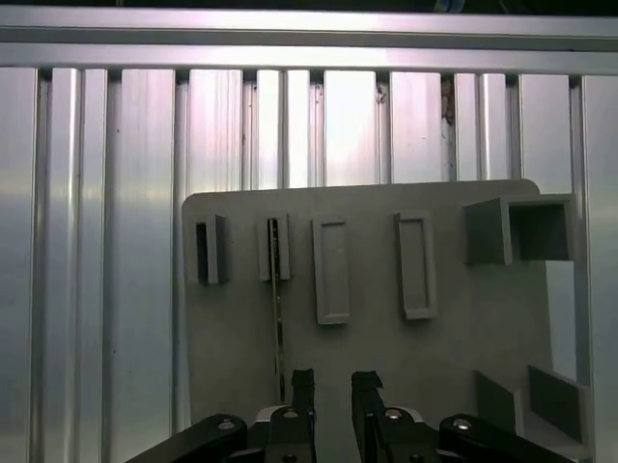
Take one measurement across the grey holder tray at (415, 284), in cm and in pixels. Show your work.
Actual size ≈ 20.4 cm
Edges: (188, 330), (547, 318)
Size in pixels = √((547 - 188)² + (330 - 318)²) = 359 px
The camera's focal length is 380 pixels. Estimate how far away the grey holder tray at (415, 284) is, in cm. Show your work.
Depth = focal length · actual size / size in pixels = 380 · 20.4 / 359 = 21.6 cm
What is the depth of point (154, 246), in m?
0.220
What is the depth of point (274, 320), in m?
0.210
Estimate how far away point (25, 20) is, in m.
0.220
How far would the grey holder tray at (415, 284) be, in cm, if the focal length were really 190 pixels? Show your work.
Depth = focal length · actual size / size in pixels = 190 · 20.4 / 359 = 10.8 cm
